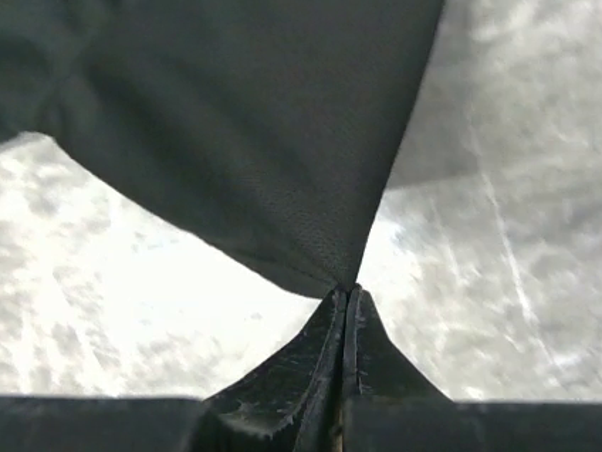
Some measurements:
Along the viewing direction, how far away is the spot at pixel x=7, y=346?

I'd say 301 mm.

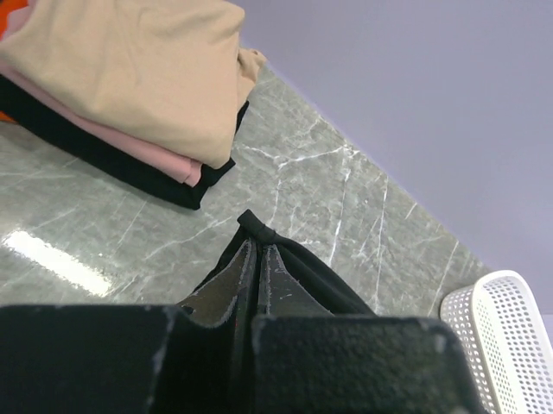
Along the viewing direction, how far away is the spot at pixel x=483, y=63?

I'd say 475 mm.

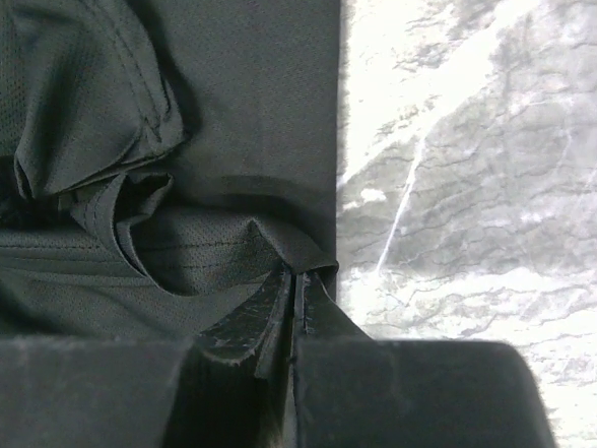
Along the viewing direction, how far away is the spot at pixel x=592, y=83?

I'd say 123 mm.

